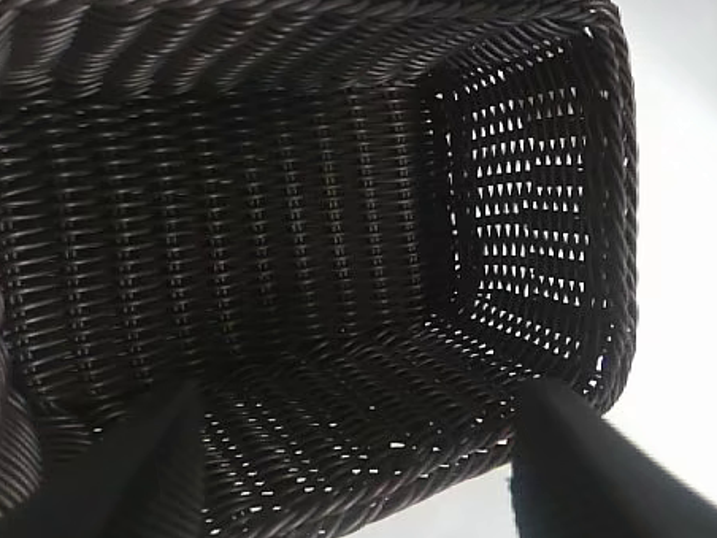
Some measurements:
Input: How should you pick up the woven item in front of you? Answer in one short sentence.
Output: Grip its thick braided rim firmly and lift it slowly, keeping it level.
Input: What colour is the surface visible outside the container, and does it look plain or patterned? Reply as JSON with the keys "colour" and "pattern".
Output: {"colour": "white", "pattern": "plain"}
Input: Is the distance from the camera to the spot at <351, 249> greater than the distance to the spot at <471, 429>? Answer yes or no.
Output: Yes.
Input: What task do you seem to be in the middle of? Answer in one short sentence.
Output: I seem to be holding my open gripper over an empty woven basket, perhaps to put something in or to grasp the basket.
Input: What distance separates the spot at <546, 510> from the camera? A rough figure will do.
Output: Approximately 104 millimeters.
